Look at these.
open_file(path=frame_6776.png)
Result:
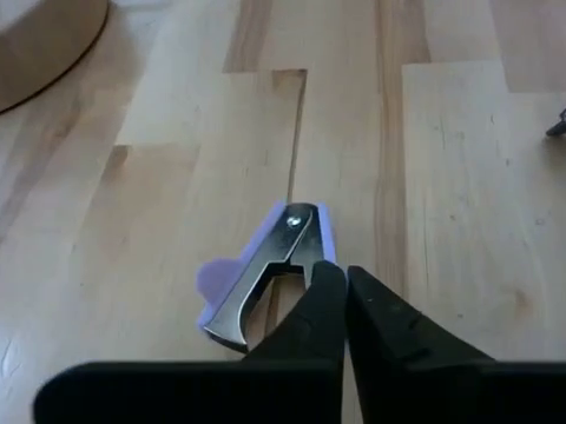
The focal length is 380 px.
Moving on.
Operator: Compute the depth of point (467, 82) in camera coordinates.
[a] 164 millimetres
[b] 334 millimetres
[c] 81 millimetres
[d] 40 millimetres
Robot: a
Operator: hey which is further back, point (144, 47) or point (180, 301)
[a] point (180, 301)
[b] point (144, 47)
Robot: b
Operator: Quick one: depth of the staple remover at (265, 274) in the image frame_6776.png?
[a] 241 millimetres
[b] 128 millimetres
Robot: b
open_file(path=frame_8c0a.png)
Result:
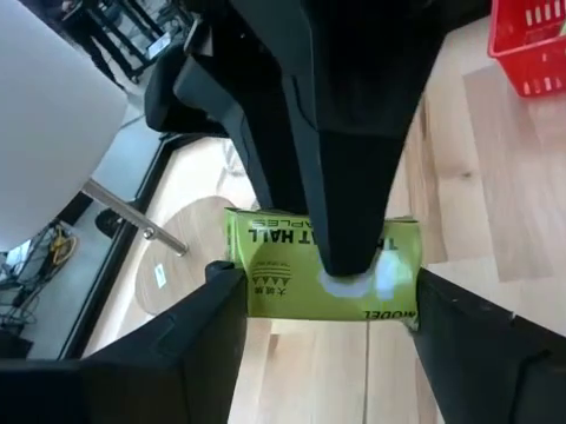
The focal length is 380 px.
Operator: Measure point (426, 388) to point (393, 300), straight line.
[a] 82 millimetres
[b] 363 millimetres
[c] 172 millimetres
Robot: c
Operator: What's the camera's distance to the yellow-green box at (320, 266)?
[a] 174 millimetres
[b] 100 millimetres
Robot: b
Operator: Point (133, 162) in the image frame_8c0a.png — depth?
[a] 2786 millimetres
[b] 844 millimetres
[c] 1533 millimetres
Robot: a
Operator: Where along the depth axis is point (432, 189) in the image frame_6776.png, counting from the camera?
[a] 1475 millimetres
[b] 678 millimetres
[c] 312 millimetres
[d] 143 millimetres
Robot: d
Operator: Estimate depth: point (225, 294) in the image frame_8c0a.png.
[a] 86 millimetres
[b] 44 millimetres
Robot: a
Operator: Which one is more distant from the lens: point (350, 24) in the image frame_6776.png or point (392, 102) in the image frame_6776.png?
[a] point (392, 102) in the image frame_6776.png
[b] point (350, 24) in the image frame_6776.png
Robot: b
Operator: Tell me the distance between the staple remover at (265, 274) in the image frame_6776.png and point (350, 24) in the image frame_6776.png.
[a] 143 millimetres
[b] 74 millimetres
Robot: a
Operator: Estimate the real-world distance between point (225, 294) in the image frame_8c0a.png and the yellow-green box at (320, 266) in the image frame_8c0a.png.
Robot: 27 millimetres
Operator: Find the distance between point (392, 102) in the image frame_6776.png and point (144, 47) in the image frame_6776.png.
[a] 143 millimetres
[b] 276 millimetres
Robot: a
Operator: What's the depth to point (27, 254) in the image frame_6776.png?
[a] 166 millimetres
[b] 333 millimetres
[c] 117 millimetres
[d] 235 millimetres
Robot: a
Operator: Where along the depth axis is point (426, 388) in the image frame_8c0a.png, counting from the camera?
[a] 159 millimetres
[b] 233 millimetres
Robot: b
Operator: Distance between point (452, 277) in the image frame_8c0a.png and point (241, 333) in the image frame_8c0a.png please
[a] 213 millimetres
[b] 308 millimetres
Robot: a
